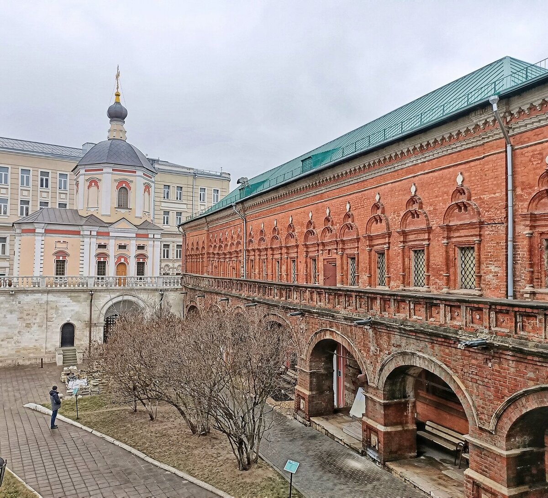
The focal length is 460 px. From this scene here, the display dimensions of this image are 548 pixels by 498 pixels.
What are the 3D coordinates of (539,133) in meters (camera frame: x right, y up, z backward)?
(5.67, 2.47, -9.82)

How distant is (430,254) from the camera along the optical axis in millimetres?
12773

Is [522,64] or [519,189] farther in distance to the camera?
[522,64]

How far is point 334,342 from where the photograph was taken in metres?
17.1

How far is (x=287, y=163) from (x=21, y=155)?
30169 mm

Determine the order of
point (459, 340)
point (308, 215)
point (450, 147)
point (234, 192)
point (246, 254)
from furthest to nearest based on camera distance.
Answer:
point (234, 192) → point (246, 254) → point (308, 215) → point (450, 147) → point (459, 340)

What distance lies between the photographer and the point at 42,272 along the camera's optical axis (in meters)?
35.1

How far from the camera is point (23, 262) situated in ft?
114

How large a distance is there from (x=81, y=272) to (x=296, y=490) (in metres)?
29.6

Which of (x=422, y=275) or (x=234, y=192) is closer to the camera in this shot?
(x=422, y=275)

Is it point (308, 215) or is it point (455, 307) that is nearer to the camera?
point (455, 307)

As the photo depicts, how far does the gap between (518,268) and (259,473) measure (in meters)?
8.50

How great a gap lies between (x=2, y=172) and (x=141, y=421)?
36.9 metres

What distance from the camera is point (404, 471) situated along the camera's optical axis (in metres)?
12.2

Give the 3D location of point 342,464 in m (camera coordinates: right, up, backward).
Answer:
(1.98, -6.20, -13.22)

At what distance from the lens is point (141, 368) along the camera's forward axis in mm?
16109

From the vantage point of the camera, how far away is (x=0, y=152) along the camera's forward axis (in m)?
43.5

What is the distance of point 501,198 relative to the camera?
10.7 metres

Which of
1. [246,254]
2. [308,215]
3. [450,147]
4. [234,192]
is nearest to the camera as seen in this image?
[450,147]

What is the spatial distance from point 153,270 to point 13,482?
2790 centimetres

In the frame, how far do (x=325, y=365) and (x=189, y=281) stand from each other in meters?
17.9

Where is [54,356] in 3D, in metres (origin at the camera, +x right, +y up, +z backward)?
(-14.22, -6.95, -29.77)

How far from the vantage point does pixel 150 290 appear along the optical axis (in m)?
33.9
